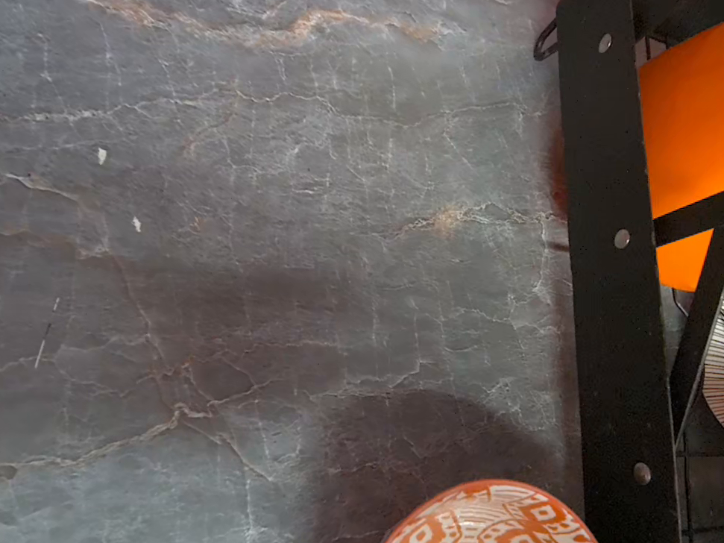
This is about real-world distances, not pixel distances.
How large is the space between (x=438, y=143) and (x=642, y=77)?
10.4cm

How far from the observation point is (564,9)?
0.937 ft

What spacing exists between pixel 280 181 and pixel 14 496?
0.494ft

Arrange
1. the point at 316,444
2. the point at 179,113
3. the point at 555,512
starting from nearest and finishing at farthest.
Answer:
the point at 555,512 → the point at 316,444 → the point at 179,113

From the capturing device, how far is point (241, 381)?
0.209m

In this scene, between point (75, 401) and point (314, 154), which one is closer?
point (75, 401)

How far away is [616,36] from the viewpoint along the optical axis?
0.795 ft

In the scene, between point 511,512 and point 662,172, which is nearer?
point 511,512

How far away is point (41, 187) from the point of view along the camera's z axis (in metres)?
0.207

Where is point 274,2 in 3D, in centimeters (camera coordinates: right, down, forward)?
(-4.0, -11.9, 26.2)

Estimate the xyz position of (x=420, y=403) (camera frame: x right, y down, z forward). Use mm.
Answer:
(28, 59, 230)

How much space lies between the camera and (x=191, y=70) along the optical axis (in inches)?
9.42

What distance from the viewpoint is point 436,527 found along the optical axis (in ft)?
0.642

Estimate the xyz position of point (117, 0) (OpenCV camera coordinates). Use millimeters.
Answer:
(-102, -106, 237)

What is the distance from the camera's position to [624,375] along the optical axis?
20.4cm

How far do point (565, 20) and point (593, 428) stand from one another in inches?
8.09

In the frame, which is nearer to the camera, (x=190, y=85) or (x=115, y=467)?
(x=115, y=467)

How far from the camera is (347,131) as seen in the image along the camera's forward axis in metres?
0.256

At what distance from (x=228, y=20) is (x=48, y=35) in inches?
2.86

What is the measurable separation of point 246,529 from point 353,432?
5.6 cm

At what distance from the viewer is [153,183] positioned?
22.1 centimetres

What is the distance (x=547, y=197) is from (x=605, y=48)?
0.073 metres

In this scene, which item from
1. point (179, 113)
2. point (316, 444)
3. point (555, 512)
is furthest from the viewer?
point (179, 113)
